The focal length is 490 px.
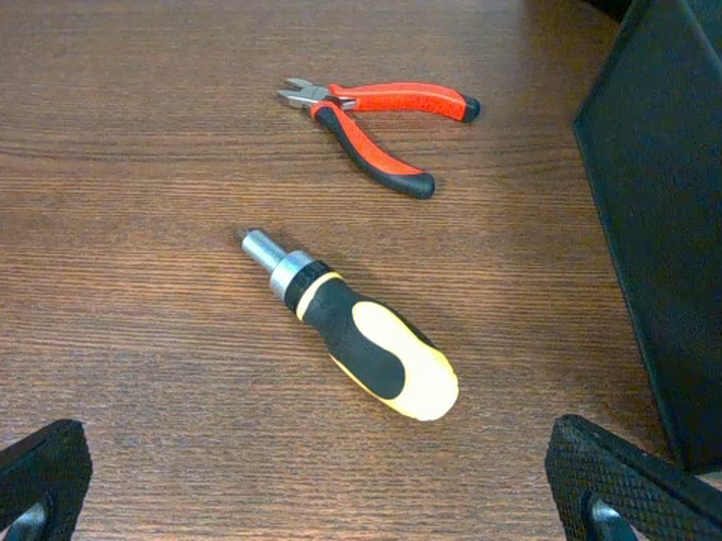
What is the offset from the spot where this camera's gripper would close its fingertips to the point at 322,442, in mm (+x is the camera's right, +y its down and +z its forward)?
(-6, 32, 92)

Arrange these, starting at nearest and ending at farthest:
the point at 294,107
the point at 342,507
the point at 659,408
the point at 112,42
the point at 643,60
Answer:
1. the point at 342,507
2. the point at 659,408
3. the point at 643,60
4. the point at 294,107
5. the point at 112,42

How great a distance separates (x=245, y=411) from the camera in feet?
0.627

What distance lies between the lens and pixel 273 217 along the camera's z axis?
0.786ft

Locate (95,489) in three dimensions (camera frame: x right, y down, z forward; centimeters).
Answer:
(-9.9, 8.2, 17.4)

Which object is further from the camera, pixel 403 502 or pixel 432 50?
pixel 432 50

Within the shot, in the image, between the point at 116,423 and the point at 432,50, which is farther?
the point at 432,50

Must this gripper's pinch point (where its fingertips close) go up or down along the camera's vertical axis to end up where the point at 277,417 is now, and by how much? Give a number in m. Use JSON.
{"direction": "down", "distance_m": 0.024}

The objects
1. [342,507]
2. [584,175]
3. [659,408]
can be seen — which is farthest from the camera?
[584,175]

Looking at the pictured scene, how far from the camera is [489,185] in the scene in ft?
0.833

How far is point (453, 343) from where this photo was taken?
209 mm

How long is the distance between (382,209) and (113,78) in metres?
0.191

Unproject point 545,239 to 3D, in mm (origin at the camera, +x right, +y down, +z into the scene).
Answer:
(87, -15, 238)

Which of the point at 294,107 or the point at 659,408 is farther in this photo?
the point at 294,107

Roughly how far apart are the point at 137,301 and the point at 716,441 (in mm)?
226

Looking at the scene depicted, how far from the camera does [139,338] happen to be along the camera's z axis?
0.204 meters

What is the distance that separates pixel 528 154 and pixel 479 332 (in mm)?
110

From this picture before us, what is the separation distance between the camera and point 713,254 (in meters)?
0.179

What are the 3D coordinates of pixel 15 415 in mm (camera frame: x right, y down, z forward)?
(-140, 59, 185)

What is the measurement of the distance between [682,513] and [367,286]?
6.43 inches

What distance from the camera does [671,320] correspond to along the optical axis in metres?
0.195

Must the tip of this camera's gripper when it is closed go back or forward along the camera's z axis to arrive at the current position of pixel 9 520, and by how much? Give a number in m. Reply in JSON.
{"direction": "back", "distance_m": 0.027}

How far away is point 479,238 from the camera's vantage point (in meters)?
0.237

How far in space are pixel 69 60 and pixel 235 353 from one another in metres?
0.236

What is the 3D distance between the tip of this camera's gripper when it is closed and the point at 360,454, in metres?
0.097

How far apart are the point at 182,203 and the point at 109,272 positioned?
0.050 meters

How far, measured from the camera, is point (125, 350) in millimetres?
201
